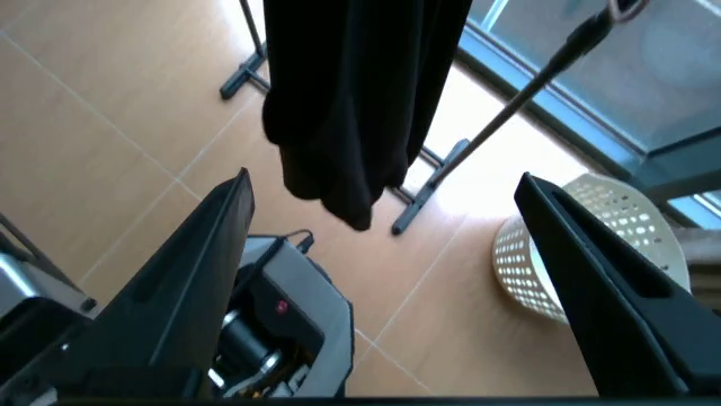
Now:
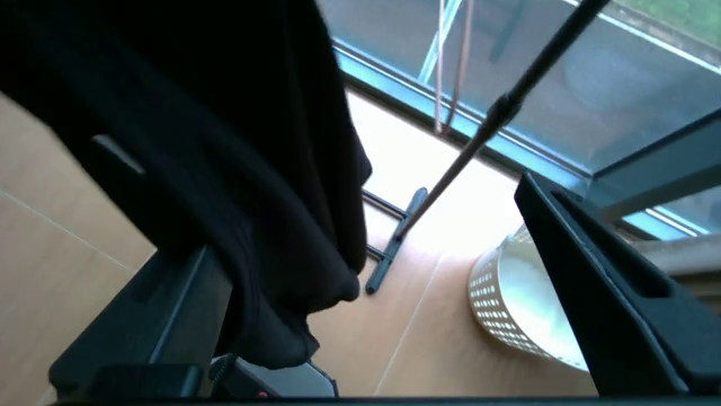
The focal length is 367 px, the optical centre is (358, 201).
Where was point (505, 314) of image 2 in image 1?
[529, 270]
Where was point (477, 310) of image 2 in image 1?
[498, 267]
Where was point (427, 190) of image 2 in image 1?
[469, 140]
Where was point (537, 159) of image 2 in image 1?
[593, 129]
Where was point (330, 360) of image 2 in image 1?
[349, 285]
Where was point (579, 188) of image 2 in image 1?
[630, 165]
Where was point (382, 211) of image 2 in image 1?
[422, 157]
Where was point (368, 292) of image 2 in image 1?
[394, 232]
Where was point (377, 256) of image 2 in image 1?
[409, 199]
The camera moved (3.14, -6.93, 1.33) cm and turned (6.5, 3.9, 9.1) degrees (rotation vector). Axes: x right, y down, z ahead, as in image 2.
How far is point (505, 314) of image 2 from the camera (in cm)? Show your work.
In image 1: (529, 270)
Lens distortion: small
Without the rotation = (529, 270) rotated by (-6.5, -3.9, -9.1) degrees = (515, 285)
Shift in y = 285 − 314 = -29 px
Pixels from centre = 285 − 201 = 84 px
Depth = (focal length × move down − pixels from centre × move ahead) / shift = (367 × (-6.93) − 84 × 1.33) / (-29) = (-2543.31 − 111.72) / (-29) = -2655.03 / (-29) = 91.6 cm
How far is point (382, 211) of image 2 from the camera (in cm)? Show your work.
In image 1: (422, 157)
Lens distortion: small
Without the rotation = (422, 157) rotated by (-6.5, -3.9, -9.1) degrees = (392, 191)
Shift in y = 191 − 211 = -20 px
Pixels from centre = 191 − 201 = -10 px
Depth = (focal length × move down − pixels from centre × move ahead) / shift = (367 × (-6.93) − (-10) × 1.33) / (-20) = (-2543.31 − (-13.3)) / (-20) = -2530.01 / (-20) = 126.5 cm
